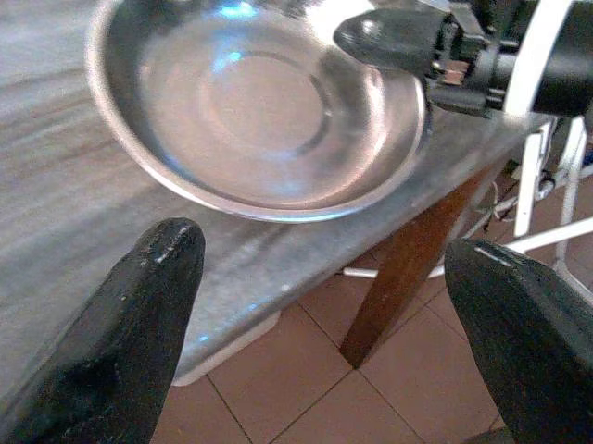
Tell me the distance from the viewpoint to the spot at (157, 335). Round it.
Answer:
In this image, the depth of the spot at (157, 335) is roughly 7 cm.
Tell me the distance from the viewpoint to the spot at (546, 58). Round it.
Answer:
In this image, the depth of the spot at (546, 58) is roughly 15 cm.
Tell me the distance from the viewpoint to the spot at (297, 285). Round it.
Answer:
In this image, the depth of the spot at (297, 285) is roughly 16 cm.
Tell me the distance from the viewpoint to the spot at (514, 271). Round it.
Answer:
In this image, the depth of the spot at (514, 271) is roughly 8 cm.
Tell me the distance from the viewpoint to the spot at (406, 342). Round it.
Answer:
In this image, the depth of the spot at (406, 342) is roughly 89 cm.
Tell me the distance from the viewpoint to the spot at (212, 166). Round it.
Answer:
In this image, the depth of the spot at (212, 166) is roughly 18 cm.
